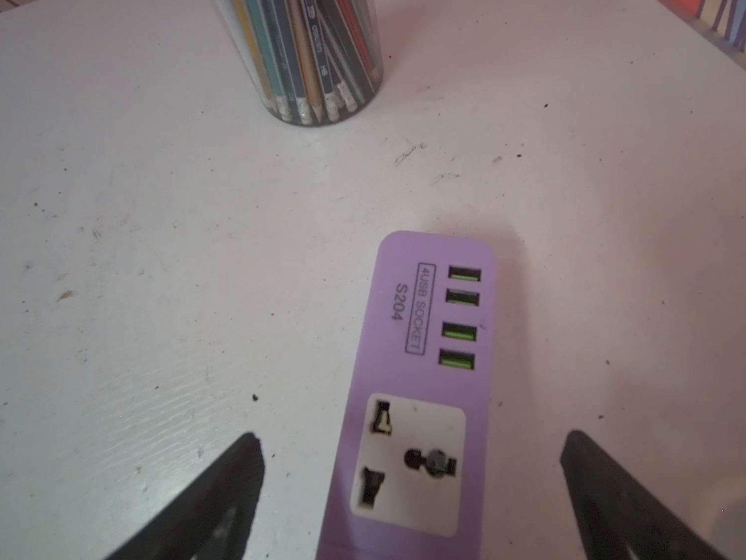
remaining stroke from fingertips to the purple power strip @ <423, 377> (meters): 0.027
